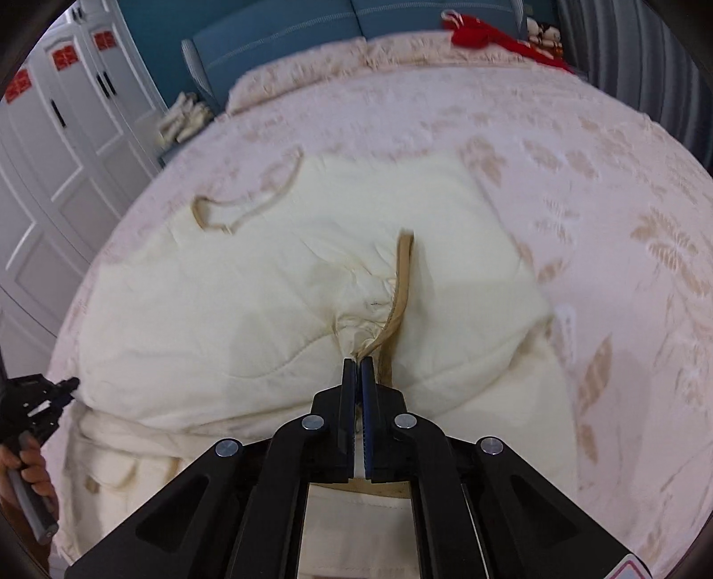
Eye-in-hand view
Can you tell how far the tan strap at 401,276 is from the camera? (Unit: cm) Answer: 15.3 cm
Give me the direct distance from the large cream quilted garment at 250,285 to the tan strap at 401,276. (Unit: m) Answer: 0.129 m
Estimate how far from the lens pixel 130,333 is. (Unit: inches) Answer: 9.0 in
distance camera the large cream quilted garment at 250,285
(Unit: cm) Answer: 21.5 cm
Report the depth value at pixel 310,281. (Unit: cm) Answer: 19.5 cm
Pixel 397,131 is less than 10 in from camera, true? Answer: no
